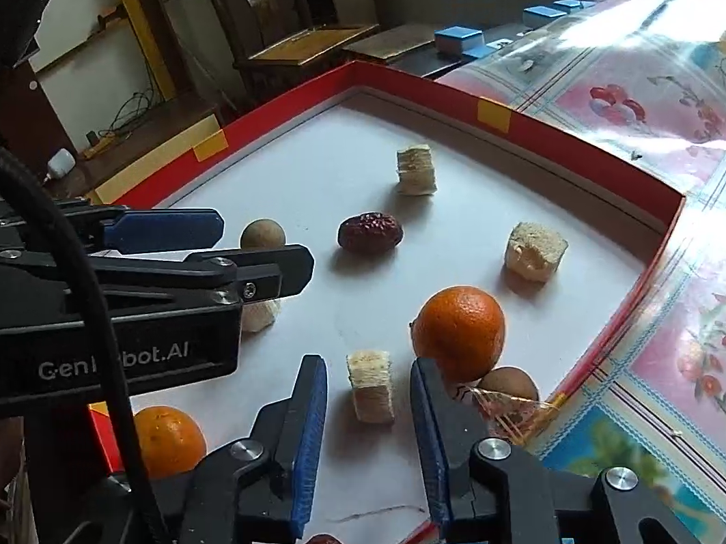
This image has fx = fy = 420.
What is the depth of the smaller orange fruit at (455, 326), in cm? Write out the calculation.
Real size: about 3.2 cm
Opposite edges: (427, 302), (496, 362)
Apparent size = sqrt((496 - 427)^2 + (362 - 302)^2) = 91 px
Depth = focal length * real size / apparent size = 420 * 3.2 / 91 = 14.8 cm
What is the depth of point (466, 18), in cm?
147.8
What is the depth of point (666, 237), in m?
0.145
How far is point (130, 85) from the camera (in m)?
1.658
